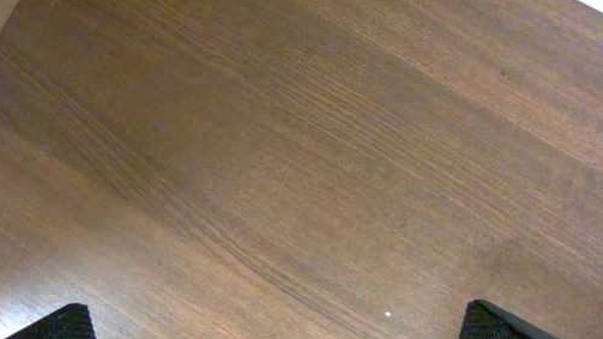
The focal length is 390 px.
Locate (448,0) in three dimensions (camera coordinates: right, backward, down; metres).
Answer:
(0.157, -0.430, -0.180)

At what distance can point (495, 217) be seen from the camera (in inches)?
15.86

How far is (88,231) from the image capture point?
0.40 metres

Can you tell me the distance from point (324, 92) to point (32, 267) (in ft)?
1.19

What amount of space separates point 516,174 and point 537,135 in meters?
0.05

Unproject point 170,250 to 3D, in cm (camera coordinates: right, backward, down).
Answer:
(-13.7, -39.8, 8.5)

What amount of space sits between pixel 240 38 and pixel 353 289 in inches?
11.46

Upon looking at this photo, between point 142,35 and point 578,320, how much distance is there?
1.778ft

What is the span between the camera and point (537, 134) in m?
0.41

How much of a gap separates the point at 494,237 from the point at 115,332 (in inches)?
15.80

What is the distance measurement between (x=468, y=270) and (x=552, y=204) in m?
0.11

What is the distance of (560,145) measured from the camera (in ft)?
1.35

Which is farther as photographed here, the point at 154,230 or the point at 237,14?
the point at 237,14

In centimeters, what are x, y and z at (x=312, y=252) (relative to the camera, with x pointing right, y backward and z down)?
(1.0, -39.8, 8.5)

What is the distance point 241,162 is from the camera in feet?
1.34

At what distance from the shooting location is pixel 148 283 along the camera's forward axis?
393mm

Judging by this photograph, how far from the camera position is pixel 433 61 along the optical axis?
0.42m

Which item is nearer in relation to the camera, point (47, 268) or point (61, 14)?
point (47, 268)

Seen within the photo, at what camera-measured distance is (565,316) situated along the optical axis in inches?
15.40

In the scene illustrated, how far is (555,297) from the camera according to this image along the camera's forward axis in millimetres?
393
